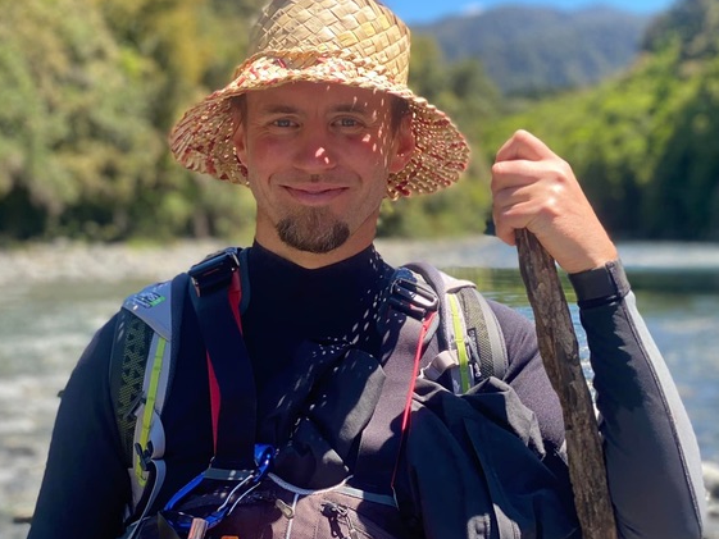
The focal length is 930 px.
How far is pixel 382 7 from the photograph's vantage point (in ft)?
5.68

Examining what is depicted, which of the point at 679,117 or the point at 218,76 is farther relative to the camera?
the point at 679,117

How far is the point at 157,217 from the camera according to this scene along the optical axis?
3299 cm

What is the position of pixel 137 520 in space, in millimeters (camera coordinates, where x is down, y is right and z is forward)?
(408, -361, 1500)

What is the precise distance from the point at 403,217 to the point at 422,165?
0.76m

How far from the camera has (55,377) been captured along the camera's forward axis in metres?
9.83

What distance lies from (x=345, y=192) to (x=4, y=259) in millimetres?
23476

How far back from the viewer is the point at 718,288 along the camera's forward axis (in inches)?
798

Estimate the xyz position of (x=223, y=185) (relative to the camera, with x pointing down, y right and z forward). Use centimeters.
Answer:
(-294, -472, 3210)

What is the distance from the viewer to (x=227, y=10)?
191 ft

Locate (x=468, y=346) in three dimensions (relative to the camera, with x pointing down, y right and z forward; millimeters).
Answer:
(130, 184, 1580)

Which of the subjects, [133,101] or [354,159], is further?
[133,101]

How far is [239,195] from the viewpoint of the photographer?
3421 cm

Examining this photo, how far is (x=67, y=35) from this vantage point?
2836 cm

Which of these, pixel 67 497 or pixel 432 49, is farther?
pixel 432 49

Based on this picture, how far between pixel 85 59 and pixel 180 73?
5.55m

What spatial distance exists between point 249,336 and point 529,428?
51cm

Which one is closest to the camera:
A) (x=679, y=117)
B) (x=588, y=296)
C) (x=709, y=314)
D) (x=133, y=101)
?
(x=588, y=296)

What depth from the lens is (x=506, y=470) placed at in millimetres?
1446

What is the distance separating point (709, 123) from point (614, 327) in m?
51.3

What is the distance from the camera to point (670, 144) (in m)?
53.1

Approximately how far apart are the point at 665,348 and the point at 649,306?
4012mm

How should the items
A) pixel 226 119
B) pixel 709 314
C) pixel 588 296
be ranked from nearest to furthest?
pixel 588 296 < pixel 226 119 < pixel 709 314
